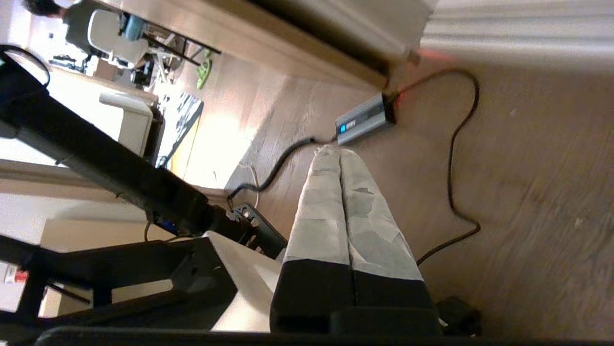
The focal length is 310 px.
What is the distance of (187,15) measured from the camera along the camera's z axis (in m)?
0.87

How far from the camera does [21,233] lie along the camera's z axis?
127.4 centimetres

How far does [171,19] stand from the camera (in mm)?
1045

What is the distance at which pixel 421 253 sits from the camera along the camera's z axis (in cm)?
79.7
